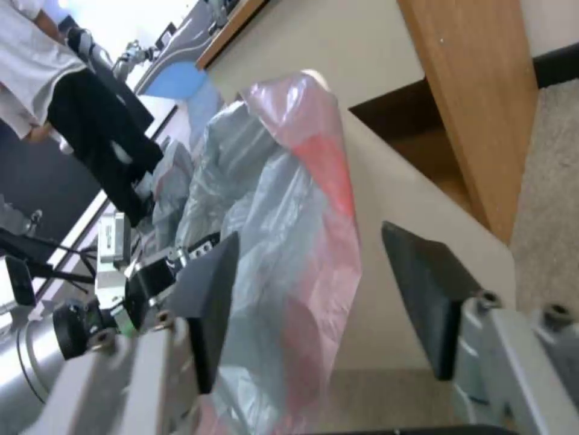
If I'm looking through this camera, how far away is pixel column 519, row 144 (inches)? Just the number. 20
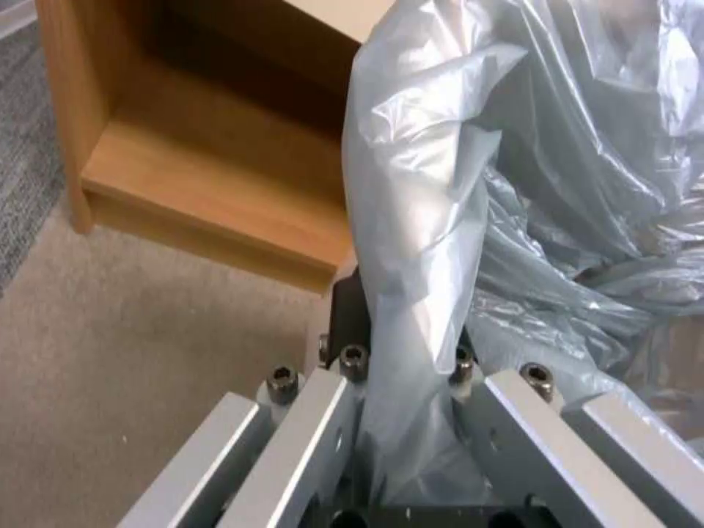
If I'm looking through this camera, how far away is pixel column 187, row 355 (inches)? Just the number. 16
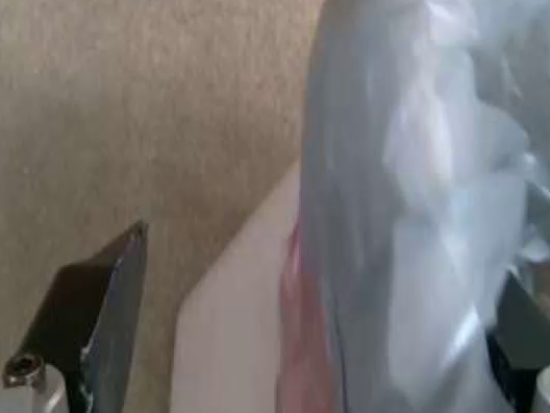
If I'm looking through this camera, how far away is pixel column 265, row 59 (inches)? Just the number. 17
